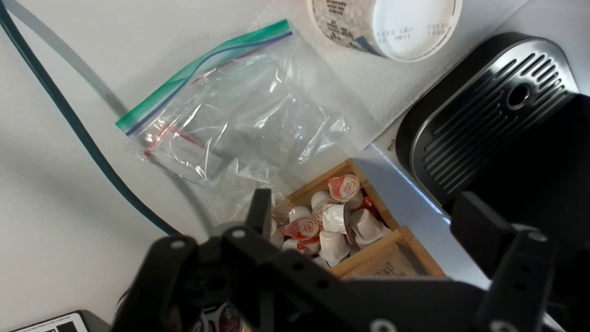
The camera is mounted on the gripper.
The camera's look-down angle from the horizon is 58°.
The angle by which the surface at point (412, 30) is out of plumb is 89°.
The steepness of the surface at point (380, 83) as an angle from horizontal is 1°.
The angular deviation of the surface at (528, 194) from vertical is 14°.
